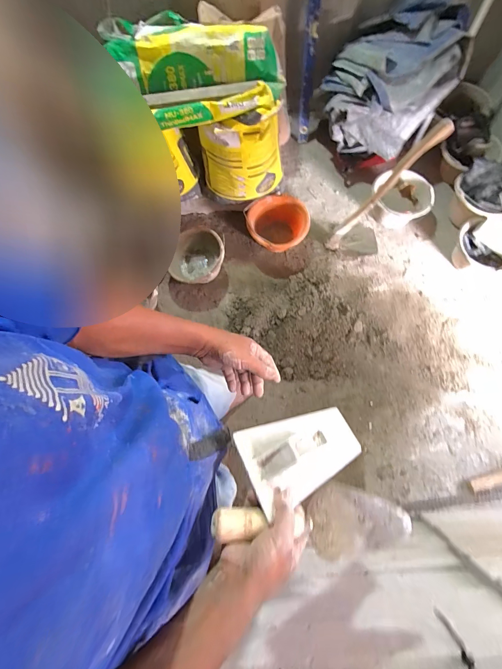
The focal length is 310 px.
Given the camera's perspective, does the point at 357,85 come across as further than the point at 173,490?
Yes

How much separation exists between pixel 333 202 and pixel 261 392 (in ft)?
4.098

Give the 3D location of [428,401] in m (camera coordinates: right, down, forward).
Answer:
(0.684, 0.233, 1.259)

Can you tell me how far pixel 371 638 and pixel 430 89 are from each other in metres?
1.623

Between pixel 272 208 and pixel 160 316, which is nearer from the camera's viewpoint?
pixel 160 316

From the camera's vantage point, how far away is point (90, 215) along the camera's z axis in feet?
5.086

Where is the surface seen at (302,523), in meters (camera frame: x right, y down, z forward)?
(0.069, 0.240, 0.472)

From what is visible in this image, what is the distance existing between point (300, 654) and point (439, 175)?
180.0 centimetres

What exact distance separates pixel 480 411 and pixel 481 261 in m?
0.586

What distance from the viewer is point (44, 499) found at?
0.220m

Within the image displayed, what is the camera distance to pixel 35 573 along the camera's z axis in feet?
0.663

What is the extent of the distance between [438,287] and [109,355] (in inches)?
53.08

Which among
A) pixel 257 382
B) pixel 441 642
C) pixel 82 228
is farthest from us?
pixel 82 228

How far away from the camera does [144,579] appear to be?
12.24 inches

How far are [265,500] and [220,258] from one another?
3.295ft

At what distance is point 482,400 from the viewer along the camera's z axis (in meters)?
1.251

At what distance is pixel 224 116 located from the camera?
2.953 feet

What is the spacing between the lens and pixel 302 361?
50.53 inches

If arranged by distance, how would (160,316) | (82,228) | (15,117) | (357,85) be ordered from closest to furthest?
(160,316), (357,85), (15,117), (82,228)

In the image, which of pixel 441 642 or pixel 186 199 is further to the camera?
pixel 186 199

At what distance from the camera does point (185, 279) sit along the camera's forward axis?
4.238 ft

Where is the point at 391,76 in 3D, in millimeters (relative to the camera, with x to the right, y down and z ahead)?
(528, -978, 1014)

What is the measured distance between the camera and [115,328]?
1.449 ft
